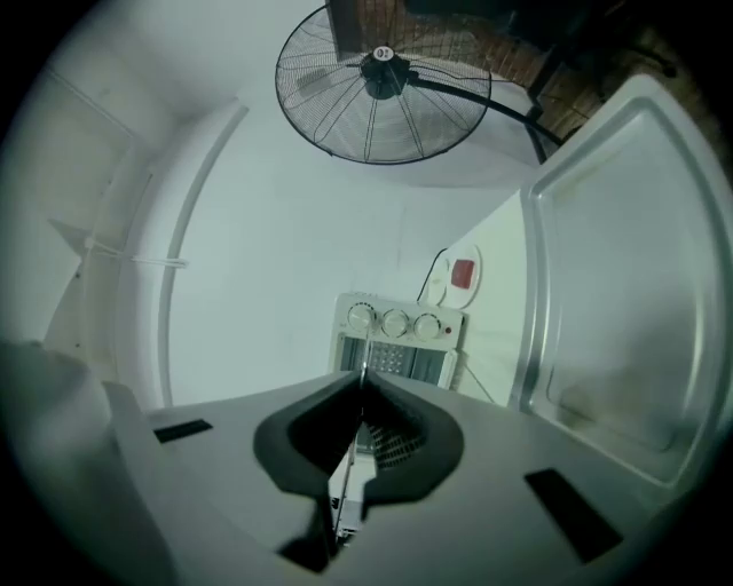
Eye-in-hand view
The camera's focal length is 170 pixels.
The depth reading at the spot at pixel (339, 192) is sixty-six centimetres.
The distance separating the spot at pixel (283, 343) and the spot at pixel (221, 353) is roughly thirty-five centimetres.
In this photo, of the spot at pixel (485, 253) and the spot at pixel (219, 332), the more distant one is the spot at pixel (219, 332).
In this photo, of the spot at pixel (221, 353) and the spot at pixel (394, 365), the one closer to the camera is the spot at pixel (394, 365).
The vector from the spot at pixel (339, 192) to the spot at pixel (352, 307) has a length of fifty-six centimetres.
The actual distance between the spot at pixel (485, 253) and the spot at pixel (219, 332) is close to one hundred centimetres.
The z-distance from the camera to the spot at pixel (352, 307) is thirty-two centimetres.
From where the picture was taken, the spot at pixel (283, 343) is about sixty-two centimetres away.
